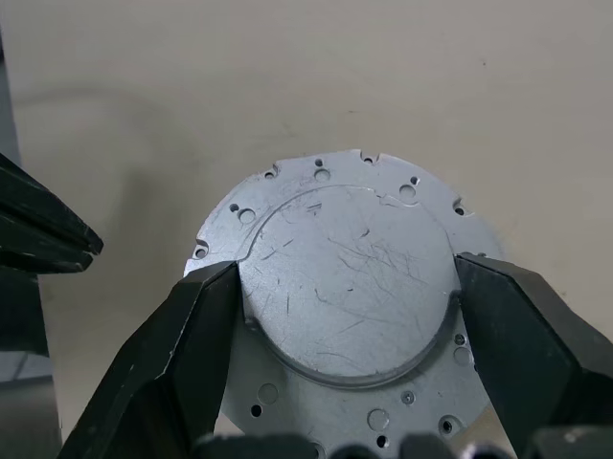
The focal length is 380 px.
How far into the scene is the lid at 349,288, counting from the camera (inches)? Digits only.
3.7
The lid at 349,288 from the spot at pixel 285,394, distance (inches)? Digits only.
1.2
Under 11 inches from the camera, the spot at pixel 341,139? (yes/no)
yes
Identify whichever of the spot at pixel 533,280 and the spot at pixel 373,188 lies farther from the camera.
spot at pixel 373,188
Guess how far the spot at pixel 300,148 is from the lens. In inches, please. Digits only.
6.0
What depth would a depth sensor at the camera report for the spot at pixel 17,207 (inches)? Digits only.
3.6
